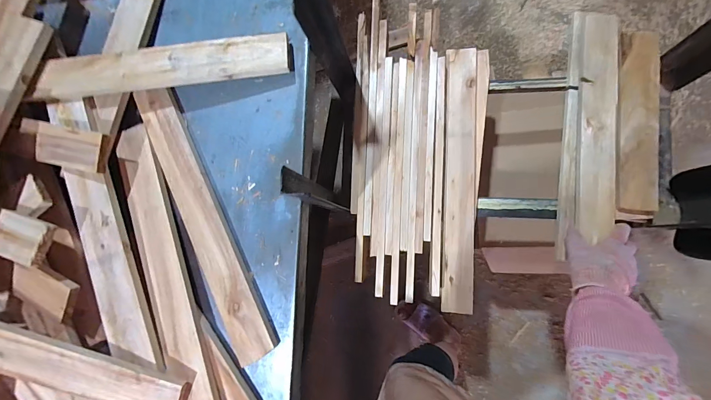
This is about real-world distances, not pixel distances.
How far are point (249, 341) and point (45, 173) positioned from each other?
394 mm

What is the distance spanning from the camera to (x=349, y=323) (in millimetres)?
1157

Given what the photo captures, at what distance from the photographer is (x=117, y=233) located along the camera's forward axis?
486 mm

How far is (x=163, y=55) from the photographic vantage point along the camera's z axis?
47.6 centimetres

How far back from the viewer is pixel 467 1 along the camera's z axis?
1.11m

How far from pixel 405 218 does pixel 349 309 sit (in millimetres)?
647

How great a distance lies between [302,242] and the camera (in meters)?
0.50

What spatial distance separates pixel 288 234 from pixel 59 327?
0.38m

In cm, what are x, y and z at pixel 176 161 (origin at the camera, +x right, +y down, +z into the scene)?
(-28.2, -6.1, 51.0)

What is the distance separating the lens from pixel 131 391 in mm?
454

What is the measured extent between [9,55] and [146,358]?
1.609 ft

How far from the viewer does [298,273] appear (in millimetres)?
495

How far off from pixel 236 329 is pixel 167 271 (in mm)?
139

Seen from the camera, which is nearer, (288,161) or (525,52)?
(288,161)

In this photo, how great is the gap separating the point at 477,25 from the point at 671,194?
79.1 centimetres

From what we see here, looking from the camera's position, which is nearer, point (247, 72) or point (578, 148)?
point (247, 72)

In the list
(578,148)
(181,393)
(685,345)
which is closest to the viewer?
(181,393)

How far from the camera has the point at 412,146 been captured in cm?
63.9

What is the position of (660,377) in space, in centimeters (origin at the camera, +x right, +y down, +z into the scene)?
(27.6, 16.0, 29.3)

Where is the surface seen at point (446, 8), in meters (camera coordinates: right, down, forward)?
(0.316, -0.664, 1.124)

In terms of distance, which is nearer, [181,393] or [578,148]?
[181,393]

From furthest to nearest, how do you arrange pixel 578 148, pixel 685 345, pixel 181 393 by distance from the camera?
pixel 685 345 → pixel 578 148 → pixel 181 393

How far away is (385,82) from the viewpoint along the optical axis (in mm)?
653
